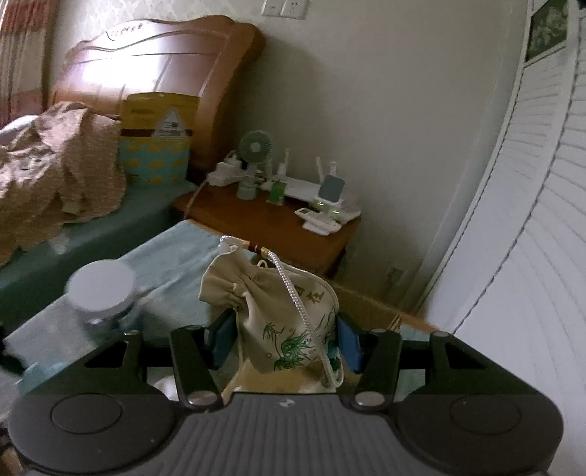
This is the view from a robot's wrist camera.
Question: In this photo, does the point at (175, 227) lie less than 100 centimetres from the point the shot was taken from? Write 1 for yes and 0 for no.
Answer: 1

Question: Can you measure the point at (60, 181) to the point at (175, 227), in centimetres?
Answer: 43.9 centimetres.

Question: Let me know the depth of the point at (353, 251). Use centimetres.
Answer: 105.4 centimetres.

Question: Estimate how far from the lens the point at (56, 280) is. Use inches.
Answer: 19.8 inches.

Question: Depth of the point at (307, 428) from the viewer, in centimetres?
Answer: 4.4 centimetres.

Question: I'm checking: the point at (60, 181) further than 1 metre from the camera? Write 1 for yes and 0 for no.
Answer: 0

